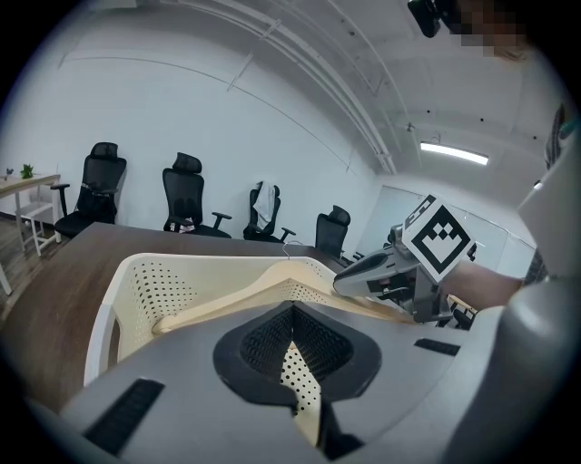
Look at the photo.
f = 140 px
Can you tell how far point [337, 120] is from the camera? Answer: 2.06m
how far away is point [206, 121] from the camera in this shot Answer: 1.17m
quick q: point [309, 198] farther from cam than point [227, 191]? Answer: yes
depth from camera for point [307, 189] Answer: 2.24m
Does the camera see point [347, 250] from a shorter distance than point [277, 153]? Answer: no
